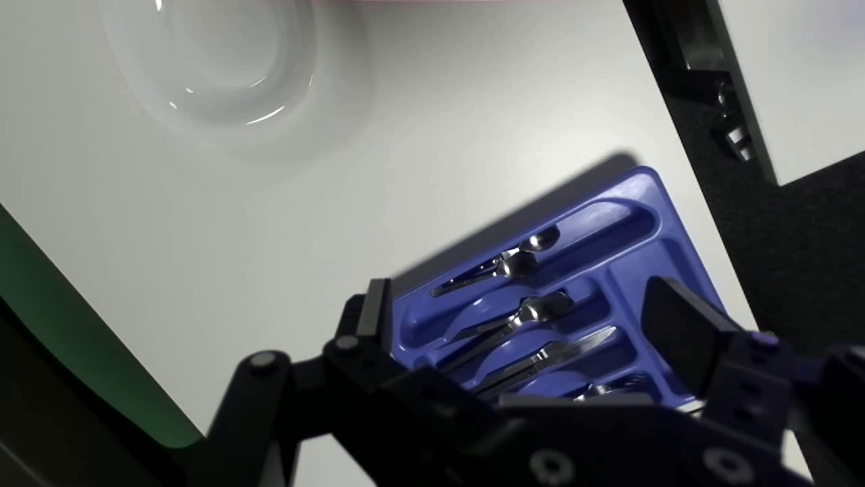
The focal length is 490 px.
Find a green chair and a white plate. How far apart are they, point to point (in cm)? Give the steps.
Green chair: at (82, 331), depth ~ 65.8 cm
White plate: at (216, 60), depth ~ 50.6 cm
Gap across the image ~ 39.0 cm
Depth gap = 65.8 - 50.6 = 15.2 cm
Distance = sqrt(gap across the image**2 + depth gap**2) = sqrt(39.0**2 + 15.2**2) = 41.9 cm
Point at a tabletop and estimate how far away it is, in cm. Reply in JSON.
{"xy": [418, 122], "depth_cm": 50.5}
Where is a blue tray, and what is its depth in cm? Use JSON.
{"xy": [668, 250], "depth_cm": 50.6}
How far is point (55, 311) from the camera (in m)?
0.646
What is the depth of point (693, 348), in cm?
13.6
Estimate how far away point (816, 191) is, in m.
1.498
